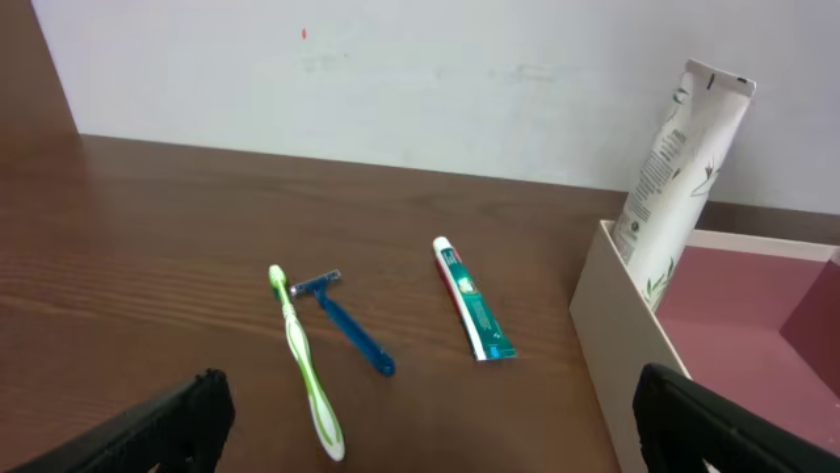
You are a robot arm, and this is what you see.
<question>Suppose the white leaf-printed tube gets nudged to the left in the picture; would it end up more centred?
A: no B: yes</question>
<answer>B</answer>
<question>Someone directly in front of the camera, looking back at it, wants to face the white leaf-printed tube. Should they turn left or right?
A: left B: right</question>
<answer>A</answer>
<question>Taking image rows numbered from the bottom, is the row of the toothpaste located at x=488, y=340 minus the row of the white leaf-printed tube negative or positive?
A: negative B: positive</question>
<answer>A</answer>
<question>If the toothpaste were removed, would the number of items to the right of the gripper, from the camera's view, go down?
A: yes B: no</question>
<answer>A</answer>
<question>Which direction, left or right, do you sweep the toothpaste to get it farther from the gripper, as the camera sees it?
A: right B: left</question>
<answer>A</answer>
